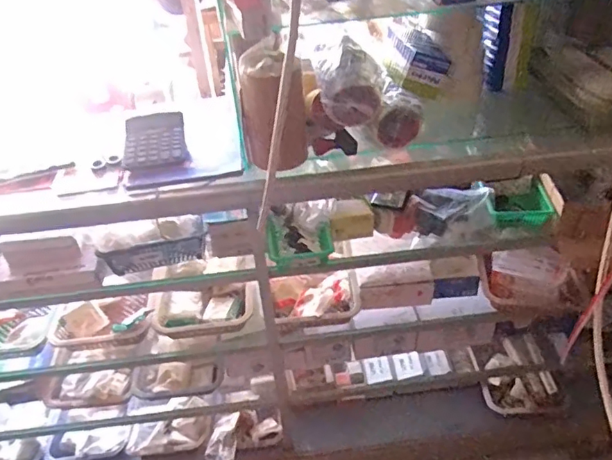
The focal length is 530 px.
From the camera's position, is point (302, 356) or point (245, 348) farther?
point (302, 356)

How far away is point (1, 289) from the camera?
1093 millimetres

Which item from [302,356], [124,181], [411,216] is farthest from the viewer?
[302,356]

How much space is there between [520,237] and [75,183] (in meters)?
0.940

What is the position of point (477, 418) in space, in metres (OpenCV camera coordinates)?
(0.516, 0.569, 1.602)

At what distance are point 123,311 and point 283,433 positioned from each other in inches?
23.48

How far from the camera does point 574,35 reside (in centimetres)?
121.7

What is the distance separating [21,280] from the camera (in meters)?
1.080

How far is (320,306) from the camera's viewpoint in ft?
4.062

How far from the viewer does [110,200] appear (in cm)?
99.7

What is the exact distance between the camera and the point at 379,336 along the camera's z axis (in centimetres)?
142.9

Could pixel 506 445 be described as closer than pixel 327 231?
No

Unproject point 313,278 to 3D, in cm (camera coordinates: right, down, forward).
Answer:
(2.0, 12.1, 133.6)

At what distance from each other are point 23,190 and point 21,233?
0.345ft

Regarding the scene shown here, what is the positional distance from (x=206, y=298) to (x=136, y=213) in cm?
39.3

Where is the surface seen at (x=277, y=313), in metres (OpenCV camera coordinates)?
(-0.068, 0.201, 1.283)

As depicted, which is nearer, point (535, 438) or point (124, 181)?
point (124, 181)

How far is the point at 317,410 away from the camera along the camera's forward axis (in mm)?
1598

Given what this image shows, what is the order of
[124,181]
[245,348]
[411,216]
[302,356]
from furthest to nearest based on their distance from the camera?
[302,356] > [245,348] > [411,216] > [124,181]

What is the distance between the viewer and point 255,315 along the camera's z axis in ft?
4.103

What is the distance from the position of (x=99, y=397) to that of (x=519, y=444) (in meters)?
1.199

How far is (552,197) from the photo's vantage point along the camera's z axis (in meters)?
1.105

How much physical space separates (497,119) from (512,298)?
42.1cm
